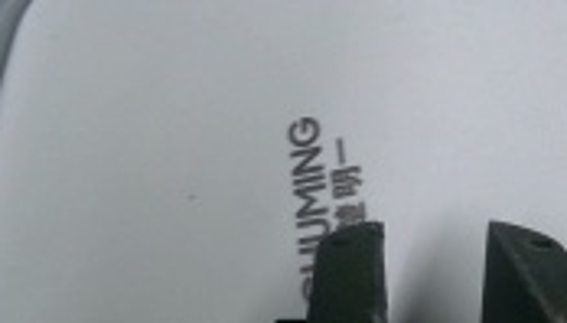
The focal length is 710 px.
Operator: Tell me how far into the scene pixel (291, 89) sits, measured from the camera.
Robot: around 5.7 inches
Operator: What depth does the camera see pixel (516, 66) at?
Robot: around 5.2 inches
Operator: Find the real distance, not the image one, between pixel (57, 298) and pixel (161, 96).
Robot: around 1.8 inches
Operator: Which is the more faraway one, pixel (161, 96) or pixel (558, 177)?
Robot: pixel (161, 96)
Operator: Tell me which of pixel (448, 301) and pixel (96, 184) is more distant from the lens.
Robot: pixel (96, 184)
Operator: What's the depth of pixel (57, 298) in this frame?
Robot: around 5.3 inches
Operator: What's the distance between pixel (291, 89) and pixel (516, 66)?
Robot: around 1.7 inches
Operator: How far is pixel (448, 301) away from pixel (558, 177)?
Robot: around 1.2 inches
